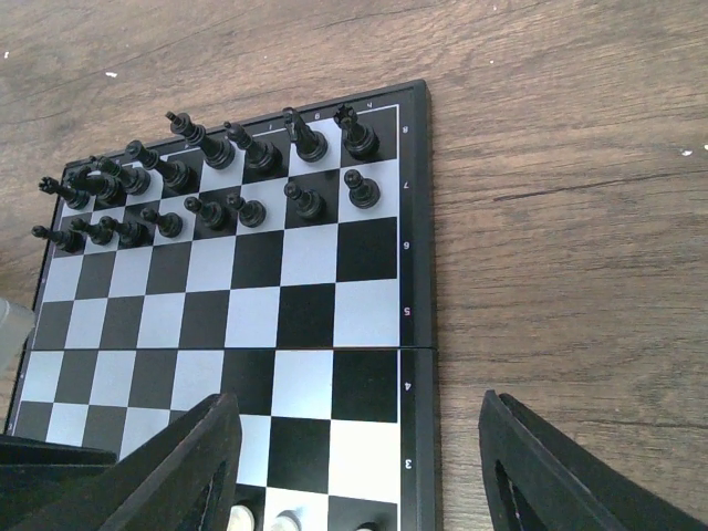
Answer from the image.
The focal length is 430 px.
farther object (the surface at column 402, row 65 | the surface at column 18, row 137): the surface at column 18, row 137
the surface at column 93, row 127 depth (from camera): 35.8 centimetres
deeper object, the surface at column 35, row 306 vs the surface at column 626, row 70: the surface at column 35, row 306
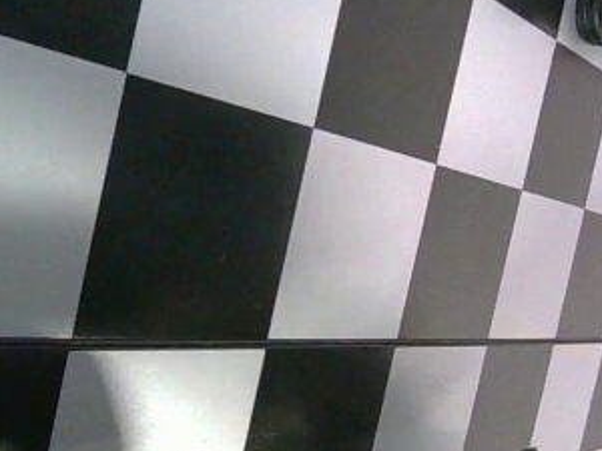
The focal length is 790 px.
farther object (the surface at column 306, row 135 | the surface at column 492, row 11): the surface at column 492, row 11
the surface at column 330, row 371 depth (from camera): 12.8 centimetres
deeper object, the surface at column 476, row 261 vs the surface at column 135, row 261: the surface at column 476, row 261
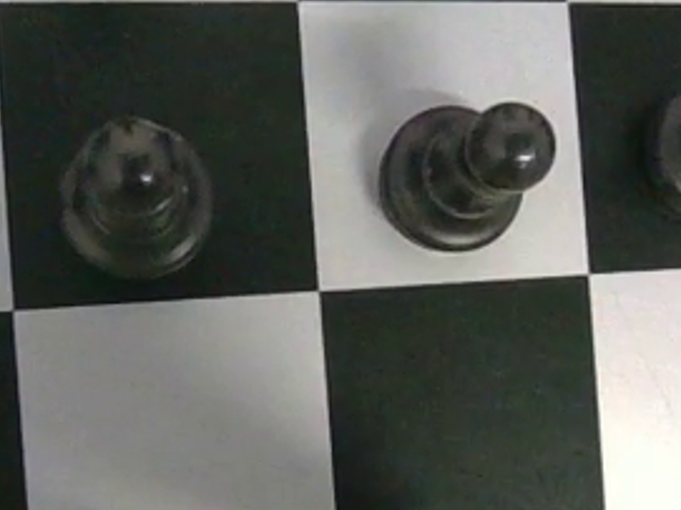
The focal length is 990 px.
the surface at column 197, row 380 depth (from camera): 10.3 centimetres
